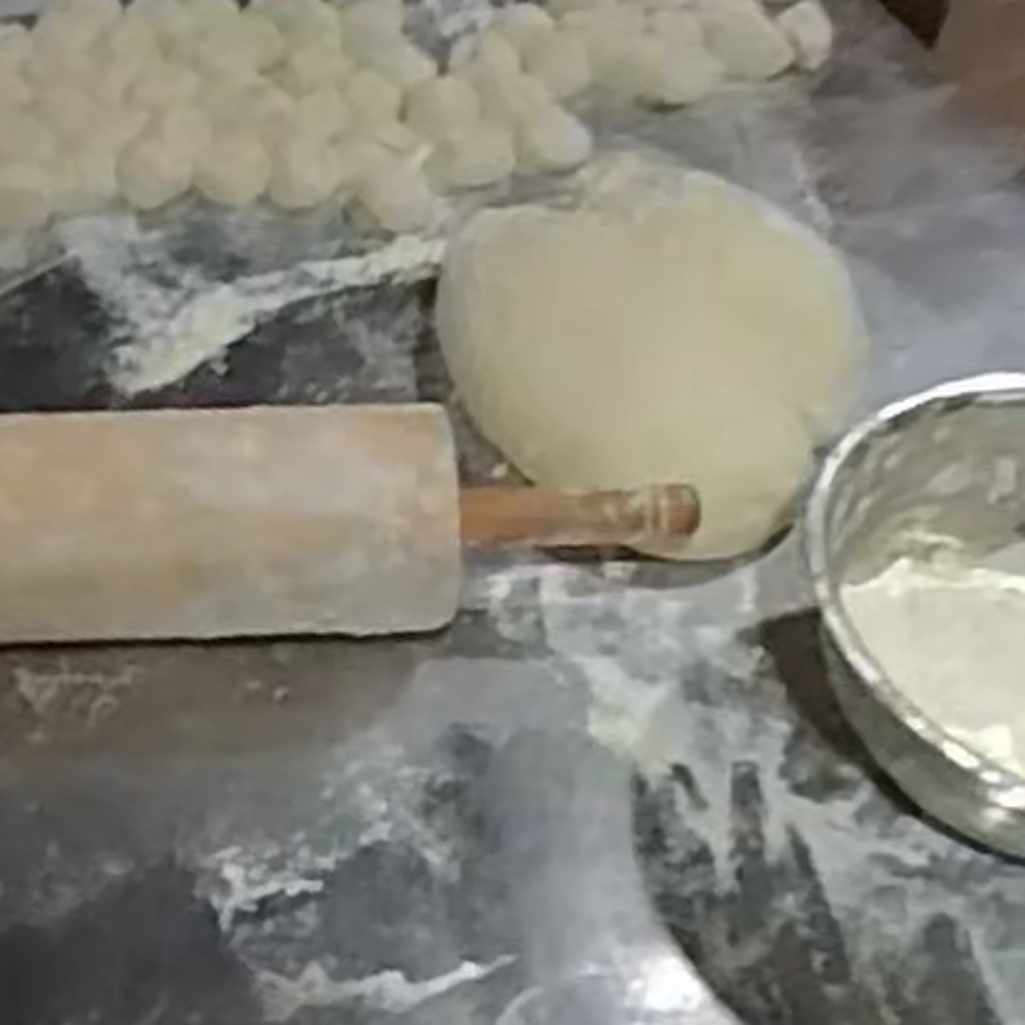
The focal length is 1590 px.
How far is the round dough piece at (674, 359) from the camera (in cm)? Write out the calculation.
Opposite edges: (458, 231), (821, 445)
Physical span ≈ 17.2 cm
Span in pixels = √((821 − 458)² + (445 − 231)²) = 421 px
Depth = focal length × physical span ÷ span in pixels = 1590 × 17.2 ÷ 421 = 65.0 cm
